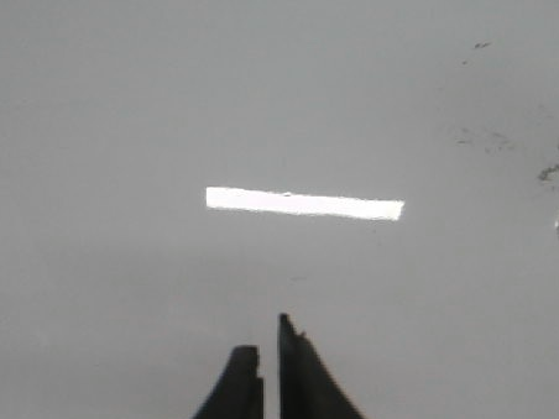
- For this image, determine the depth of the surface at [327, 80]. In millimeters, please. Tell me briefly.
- The camera is 377 mm from the surface at [327, 80].
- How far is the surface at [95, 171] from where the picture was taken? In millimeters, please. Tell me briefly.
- I'd say 368 mm.
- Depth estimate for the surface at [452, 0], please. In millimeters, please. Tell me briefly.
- The camera is 382 mm from the surface at [452, 0].
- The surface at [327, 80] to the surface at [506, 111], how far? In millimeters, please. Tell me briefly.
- Around 112 mm, point to point.
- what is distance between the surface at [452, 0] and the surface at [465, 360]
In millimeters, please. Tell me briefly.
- Close to 220 mm.
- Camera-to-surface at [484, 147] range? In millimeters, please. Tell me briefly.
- Looks like 381 mm.
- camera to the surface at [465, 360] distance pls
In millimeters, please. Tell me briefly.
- Roughly 374 mm from the viewpoint.
